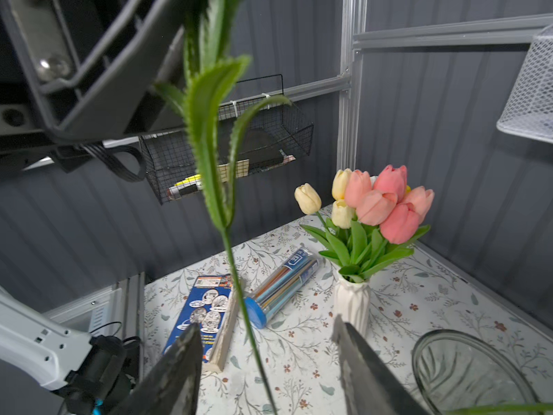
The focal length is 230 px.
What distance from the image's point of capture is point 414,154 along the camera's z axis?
0.58 meters

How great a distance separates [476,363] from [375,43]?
0.61m

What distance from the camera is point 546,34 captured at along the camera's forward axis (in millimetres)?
285

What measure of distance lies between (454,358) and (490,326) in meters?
0.33

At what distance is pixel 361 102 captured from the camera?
680 millimetres

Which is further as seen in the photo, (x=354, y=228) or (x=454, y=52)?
(x=454, y=52)

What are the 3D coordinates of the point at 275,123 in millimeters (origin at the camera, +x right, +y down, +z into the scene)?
(-2, -219, 643)

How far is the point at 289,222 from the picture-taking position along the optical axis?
2.581 feet

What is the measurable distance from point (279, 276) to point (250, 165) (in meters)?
0.25

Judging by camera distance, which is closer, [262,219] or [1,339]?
[1,339]

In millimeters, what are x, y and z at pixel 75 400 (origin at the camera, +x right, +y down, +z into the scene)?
(-290, 259, 334)

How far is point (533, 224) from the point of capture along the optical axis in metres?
0.43

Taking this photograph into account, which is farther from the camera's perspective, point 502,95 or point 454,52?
point 454,52

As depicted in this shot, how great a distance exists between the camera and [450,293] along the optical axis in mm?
525

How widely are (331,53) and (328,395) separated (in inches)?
28.68

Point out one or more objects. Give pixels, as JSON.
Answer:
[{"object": "ribbed clear glass vase", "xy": [461, 374]}]

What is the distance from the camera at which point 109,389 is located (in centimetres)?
37.1

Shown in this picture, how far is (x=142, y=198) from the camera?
591 millimetres
